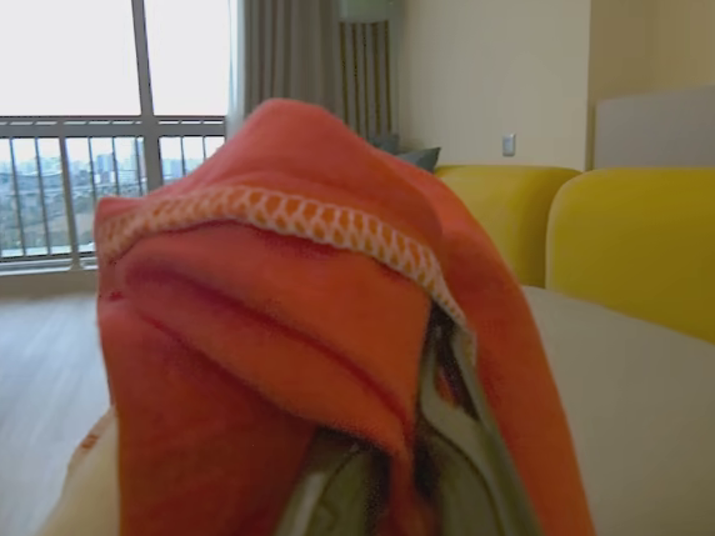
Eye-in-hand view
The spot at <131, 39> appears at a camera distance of 136.0 inches.
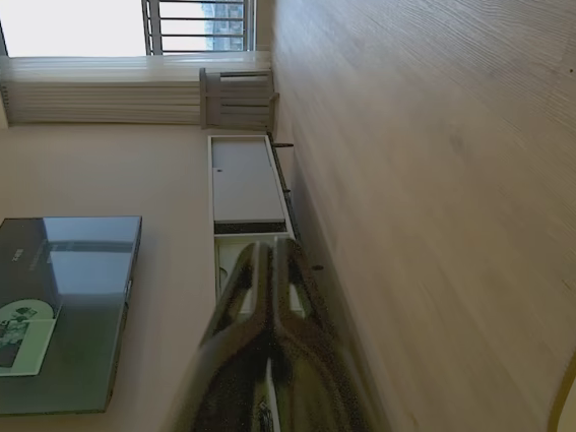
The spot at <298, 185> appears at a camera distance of 113.9 inches.
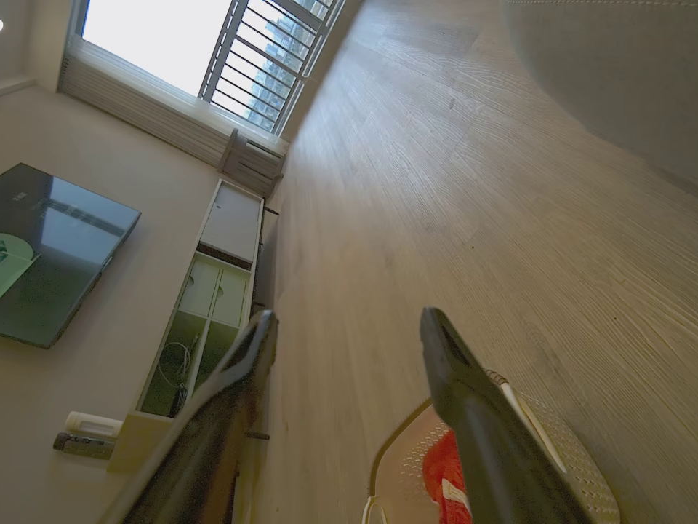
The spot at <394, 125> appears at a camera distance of 55.4 inches.
